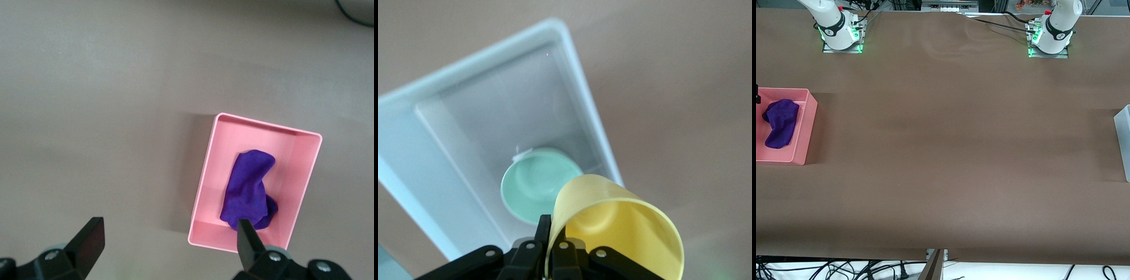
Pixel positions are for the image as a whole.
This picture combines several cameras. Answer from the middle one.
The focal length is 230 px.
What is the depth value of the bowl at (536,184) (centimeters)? about 36.8 centimeters
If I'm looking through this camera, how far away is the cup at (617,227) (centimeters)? about 19.7 centimeters
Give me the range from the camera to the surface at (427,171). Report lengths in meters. about 0.310 meters
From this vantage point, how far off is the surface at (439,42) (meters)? about 0.286 meters
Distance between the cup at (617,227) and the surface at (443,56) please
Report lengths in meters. about 0.293 meters
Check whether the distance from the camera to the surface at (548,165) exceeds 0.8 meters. no
